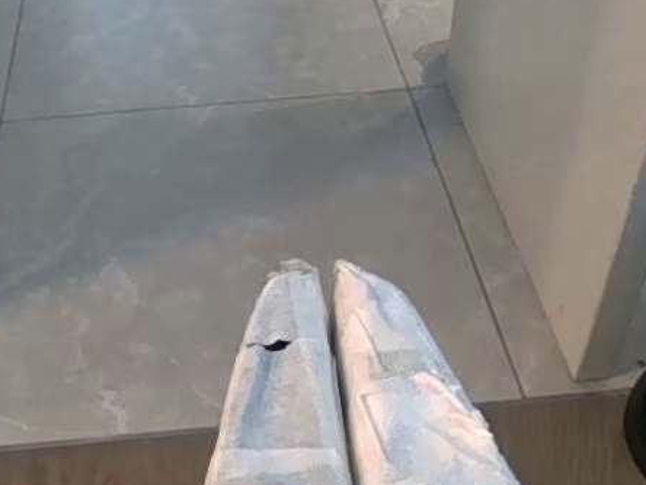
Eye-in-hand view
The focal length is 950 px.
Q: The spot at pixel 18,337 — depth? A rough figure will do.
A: about 1.05 m
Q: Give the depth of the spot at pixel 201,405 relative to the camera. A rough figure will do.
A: about 0.98 m
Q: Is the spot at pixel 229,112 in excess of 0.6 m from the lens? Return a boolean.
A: true
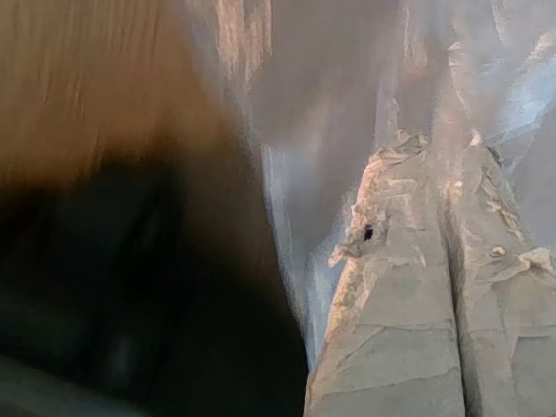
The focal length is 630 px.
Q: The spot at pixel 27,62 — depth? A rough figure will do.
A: about 0.55 m
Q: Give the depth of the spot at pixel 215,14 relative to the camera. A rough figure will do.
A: about 0.47 m
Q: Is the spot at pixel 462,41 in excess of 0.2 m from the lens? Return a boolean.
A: true
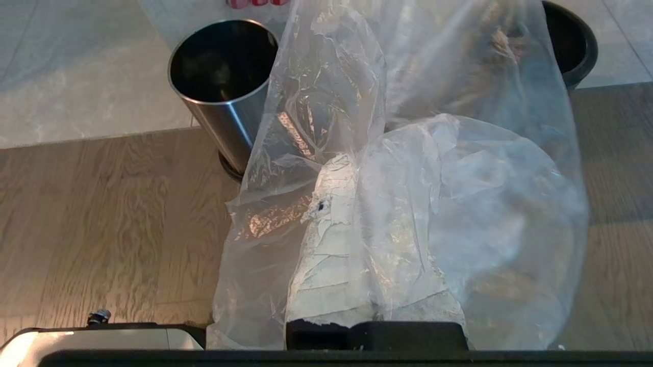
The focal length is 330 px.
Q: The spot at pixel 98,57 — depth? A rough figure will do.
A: about 1.02 m
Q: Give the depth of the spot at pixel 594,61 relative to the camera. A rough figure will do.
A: about 0.52 m
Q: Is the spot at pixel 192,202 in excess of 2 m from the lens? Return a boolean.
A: false
